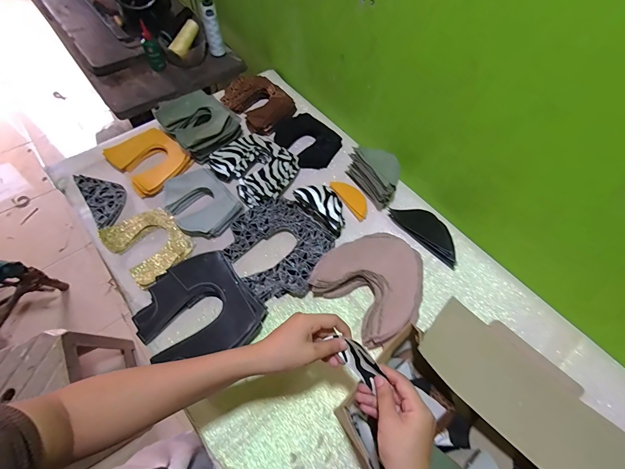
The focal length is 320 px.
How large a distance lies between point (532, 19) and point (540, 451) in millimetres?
619

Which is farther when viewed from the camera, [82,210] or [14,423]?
[82,210]

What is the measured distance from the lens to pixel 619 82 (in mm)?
393

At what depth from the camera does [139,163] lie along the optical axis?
0.717 meters

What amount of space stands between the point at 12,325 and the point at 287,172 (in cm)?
132.3

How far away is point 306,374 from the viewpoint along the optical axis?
52.5 cm

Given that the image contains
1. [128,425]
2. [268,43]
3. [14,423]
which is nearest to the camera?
[14,423]

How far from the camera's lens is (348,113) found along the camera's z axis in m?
0.776

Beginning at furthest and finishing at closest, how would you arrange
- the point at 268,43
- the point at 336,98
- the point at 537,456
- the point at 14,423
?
1. the point at 268,43
2. the point at 336,98
3. the point at 537,456
4. the point at 14,423

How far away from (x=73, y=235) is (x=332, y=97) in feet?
4.315

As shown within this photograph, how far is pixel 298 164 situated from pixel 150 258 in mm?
359

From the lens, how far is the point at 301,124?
0.798 metres

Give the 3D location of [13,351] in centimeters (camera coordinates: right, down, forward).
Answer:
(-76.8, 30.2, 81.2)

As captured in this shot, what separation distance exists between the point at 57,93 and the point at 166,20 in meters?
1.335

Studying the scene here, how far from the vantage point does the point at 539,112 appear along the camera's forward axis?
452 mm

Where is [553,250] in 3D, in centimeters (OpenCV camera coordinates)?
(38.8, 2.5, 50.8)

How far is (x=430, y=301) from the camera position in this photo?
22.90 inches

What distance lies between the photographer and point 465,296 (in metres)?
0.597

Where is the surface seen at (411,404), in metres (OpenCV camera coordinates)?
(0.107, 0.183, 0.340)

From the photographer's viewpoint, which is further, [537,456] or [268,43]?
[268,43]

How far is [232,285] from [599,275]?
1.896ft

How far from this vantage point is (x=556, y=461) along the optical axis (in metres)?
0.463
